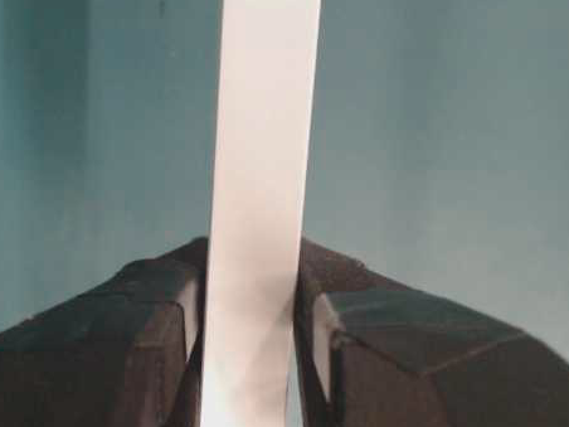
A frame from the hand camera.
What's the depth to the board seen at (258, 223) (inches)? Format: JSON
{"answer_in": 5}
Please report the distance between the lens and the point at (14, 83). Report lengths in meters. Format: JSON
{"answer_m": 0.32}
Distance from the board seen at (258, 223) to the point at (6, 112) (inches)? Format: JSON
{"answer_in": 9}
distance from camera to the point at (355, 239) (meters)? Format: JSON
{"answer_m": 0.35}
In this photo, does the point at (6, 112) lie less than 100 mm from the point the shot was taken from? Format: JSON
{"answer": false}
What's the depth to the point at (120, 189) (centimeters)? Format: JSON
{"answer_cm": 34}
